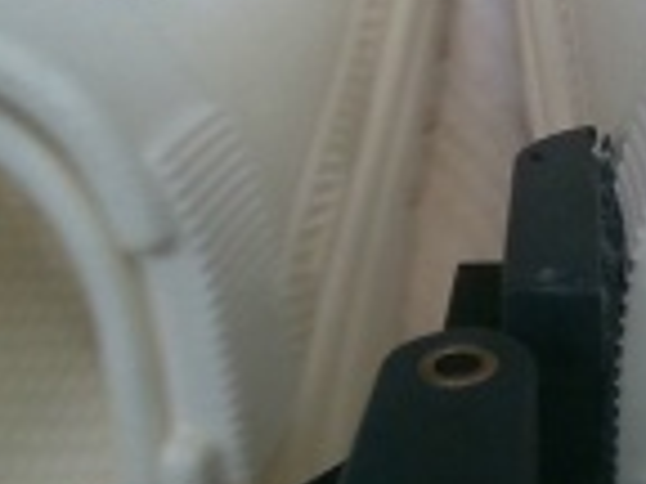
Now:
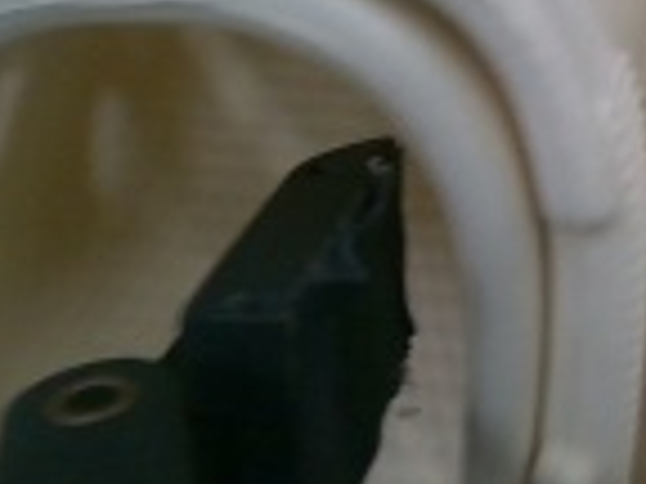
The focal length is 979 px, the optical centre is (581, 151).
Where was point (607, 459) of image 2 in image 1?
[227, 425]
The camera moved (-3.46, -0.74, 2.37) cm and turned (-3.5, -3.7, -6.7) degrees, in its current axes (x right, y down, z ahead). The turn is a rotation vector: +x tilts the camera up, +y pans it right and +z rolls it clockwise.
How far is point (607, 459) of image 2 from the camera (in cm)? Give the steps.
Match in image 1: (227, 425)
Lens distortion: small
Corrected for the turn = (227, 425) rotated by (3.5, 3.7, 6.7) degrees = (276, 319)
Disparity in x = 276 - 607 = -331 px
Pixels from centre = 276 - 581 = -305 px
Depth = (focal length * move right - pixels from centre * move ahead) / disparity = (979 * (-3.46) - (-305) * 2.37) / (-331) = (-3387.34 - (-722.85)) / (-331) = -2664.49 / (-331) = 8.0 cm
